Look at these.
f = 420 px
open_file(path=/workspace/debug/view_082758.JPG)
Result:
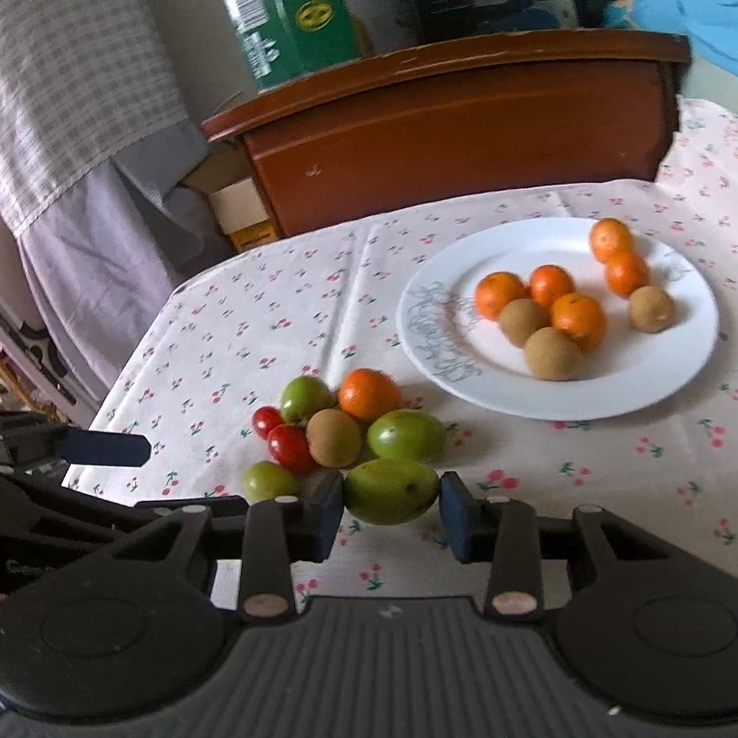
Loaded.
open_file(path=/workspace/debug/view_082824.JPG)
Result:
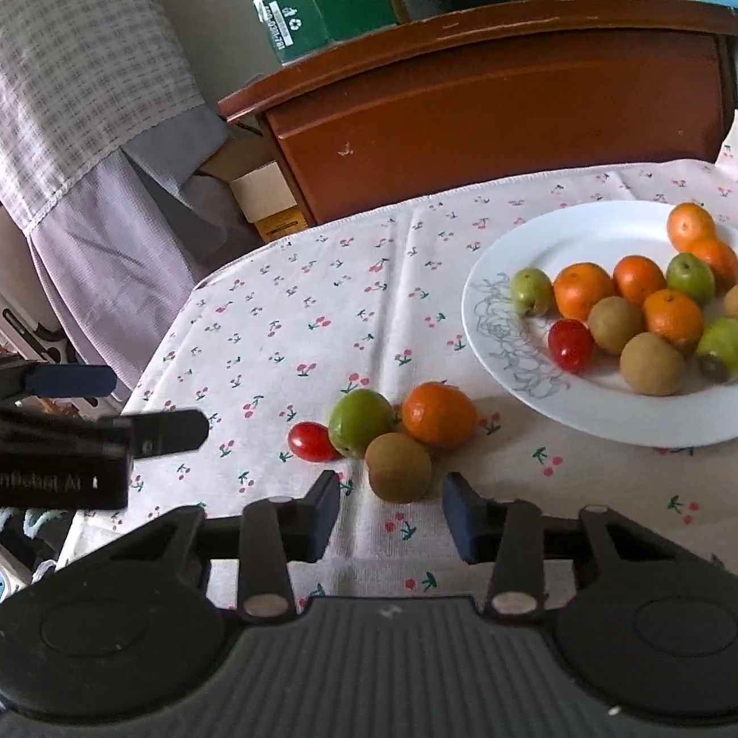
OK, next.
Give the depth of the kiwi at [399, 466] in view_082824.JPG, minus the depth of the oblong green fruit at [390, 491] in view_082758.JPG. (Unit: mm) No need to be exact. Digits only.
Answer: 31
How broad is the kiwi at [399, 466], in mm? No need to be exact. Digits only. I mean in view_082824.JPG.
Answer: 26
